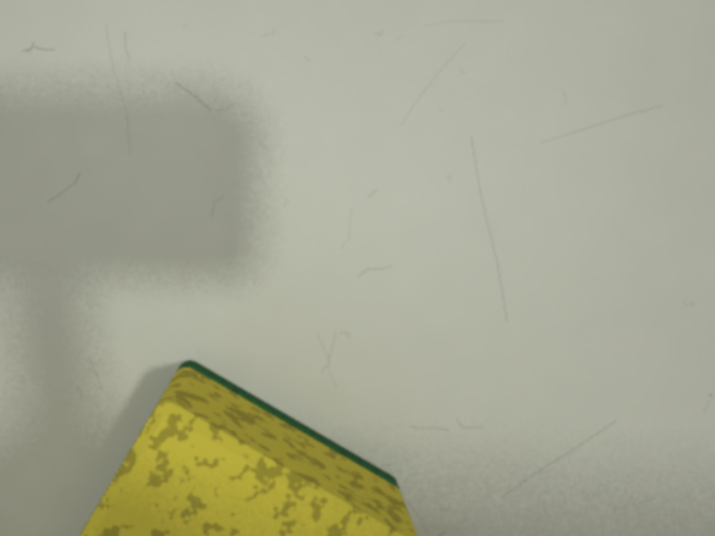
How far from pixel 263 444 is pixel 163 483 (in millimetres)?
20

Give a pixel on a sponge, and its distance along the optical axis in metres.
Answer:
(232,529), 0.148 metres

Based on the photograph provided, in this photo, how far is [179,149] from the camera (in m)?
0.178

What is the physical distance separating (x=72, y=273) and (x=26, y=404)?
3.3 cm

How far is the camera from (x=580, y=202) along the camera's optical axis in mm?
188

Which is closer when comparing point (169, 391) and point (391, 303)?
point (169, 391)

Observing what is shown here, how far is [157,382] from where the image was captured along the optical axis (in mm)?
183

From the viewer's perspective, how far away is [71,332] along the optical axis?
0.180m

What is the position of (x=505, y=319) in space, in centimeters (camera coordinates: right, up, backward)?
(3.3, -1.2, -18.9)

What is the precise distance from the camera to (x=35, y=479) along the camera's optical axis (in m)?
0.183

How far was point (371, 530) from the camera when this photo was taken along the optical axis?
0.495ft

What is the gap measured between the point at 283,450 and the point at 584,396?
0.246ft

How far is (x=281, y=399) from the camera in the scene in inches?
7.34

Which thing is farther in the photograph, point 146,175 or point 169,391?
point 146,175

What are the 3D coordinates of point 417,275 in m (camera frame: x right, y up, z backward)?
(0.013, -0.002, -0.186)

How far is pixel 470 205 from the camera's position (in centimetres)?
18.6

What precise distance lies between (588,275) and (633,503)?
0.055 meters
